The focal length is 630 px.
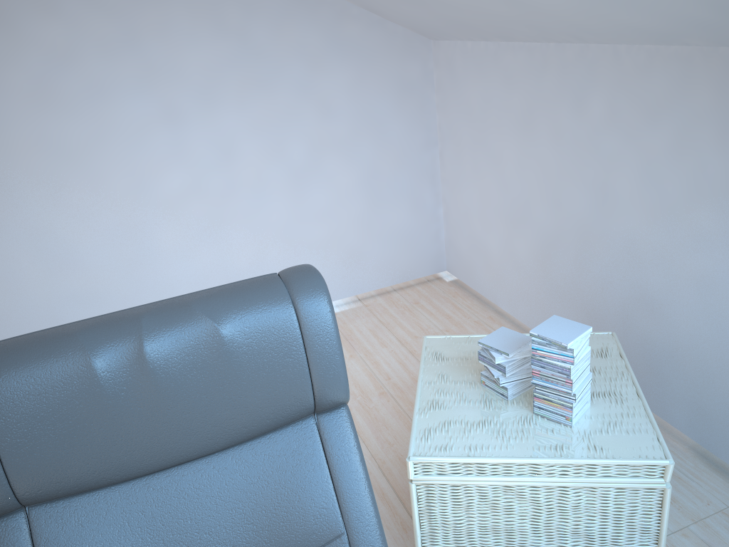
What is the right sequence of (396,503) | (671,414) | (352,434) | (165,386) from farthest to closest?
(671,414), (396,503), (352,434), (165,386)

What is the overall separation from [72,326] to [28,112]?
2283 millimetres

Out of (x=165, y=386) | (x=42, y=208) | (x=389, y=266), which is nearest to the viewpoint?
(x=165, y=386)

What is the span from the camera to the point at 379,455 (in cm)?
266

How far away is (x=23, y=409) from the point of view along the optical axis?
111 cm

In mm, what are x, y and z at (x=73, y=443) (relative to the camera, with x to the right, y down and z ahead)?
(-527, 308, 1144)

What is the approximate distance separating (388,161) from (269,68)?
35.1 inches

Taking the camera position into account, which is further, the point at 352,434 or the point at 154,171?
the point at 154,171

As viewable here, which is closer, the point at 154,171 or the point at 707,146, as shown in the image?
the point at 707,146

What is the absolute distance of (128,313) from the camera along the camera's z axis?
1.24m

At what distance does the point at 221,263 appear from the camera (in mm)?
3643

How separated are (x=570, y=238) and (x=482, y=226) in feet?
2.61

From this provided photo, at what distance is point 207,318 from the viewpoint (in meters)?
1.22

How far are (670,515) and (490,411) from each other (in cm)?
79

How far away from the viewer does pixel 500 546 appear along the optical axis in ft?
6.42

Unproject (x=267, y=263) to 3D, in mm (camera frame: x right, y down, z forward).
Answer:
(-577, -57, 3750)

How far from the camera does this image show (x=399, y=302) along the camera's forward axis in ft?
13.0

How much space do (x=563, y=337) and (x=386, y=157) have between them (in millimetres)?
2201

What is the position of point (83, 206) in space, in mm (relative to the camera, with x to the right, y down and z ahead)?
(-1456, -345, 3272)

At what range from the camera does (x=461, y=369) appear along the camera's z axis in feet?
7.46

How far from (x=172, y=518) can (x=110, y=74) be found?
2552 millimetres

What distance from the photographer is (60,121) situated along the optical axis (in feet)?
10.2

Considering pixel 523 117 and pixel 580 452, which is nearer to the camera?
pixel 580 452
